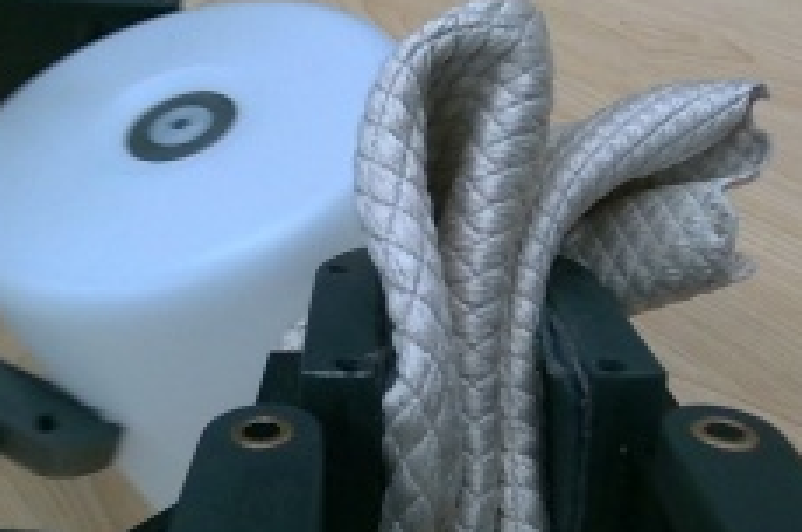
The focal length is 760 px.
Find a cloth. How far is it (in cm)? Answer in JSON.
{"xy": [481, 194], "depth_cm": 8.4}
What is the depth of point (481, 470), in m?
0.083
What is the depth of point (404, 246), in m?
0.078
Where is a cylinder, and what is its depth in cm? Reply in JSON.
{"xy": [148, 225], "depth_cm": 10.6}
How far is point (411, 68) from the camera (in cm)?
8.0
